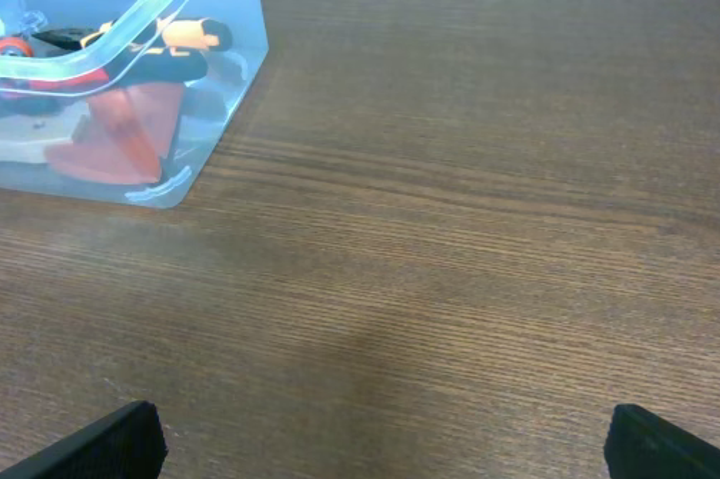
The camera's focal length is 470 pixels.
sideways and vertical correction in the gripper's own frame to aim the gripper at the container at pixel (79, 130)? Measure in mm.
173 to the left, then 27 up
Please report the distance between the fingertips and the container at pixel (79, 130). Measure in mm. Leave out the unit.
263
